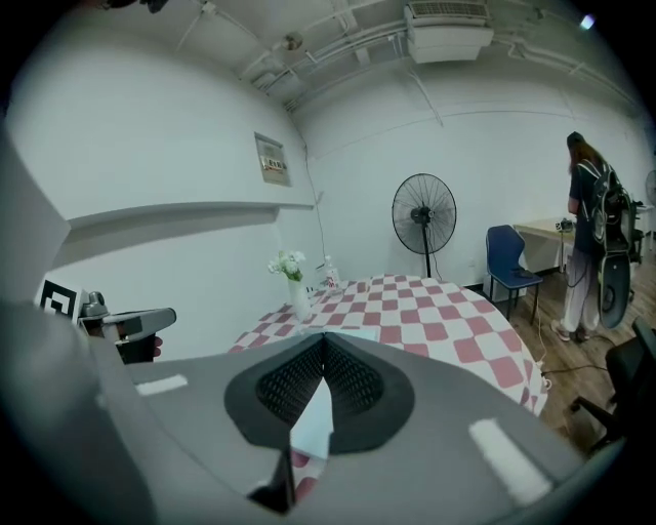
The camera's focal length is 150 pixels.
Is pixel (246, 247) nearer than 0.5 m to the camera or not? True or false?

False.

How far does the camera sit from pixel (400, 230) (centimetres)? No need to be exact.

143 cm.

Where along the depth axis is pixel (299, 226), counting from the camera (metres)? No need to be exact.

1.71 m.

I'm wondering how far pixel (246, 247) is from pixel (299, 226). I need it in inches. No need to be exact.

27 in.

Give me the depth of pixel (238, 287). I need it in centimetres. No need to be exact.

107 cm.

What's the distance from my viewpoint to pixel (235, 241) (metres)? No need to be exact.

1.10 m.

